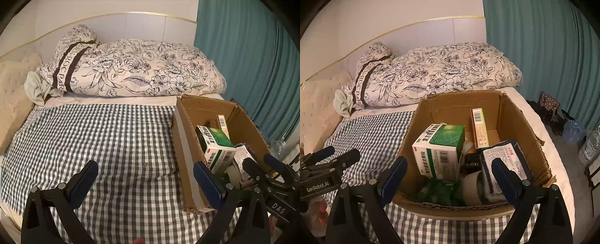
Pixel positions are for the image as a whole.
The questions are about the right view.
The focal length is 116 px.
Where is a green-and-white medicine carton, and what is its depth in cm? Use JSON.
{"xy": [440, 148], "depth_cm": 17.7}
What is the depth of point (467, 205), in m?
0.168
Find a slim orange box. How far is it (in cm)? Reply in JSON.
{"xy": [479, 127], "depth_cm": 27.1}
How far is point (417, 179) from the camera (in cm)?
20.1
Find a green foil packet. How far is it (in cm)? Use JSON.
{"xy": [439, 191], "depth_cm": 17.9}
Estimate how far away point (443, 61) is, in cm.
65.6
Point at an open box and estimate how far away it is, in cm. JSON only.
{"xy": [521, 120], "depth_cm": 20.1}
